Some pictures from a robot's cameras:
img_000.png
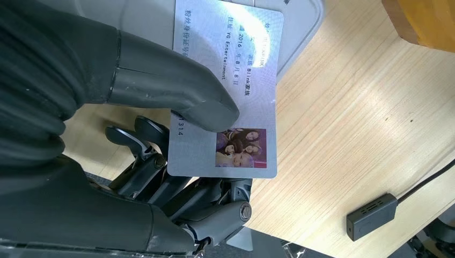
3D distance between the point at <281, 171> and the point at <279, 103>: 8.0 centimetres
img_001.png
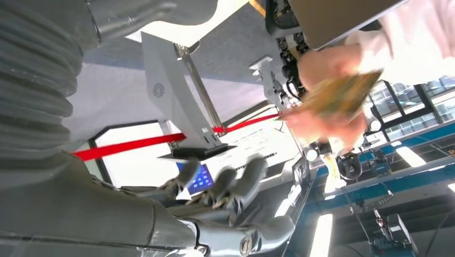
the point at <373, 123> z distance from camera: 169.8 centimetres
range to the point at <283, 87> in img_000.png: 20.5 centimetres
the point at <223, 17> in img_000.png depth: 14.3 centimetres
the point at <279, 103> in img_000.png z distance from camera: 21.0 centimetres
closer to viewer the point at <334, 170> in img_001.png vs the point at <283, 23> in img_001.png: The point at <283, 23> in img_001.png
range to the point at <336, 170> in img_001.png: 175.3 centimetres
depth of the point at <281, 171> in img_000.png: 24.9 centimetres
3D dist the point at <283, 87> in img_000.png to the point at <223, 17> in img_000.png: 8.7 centimetres
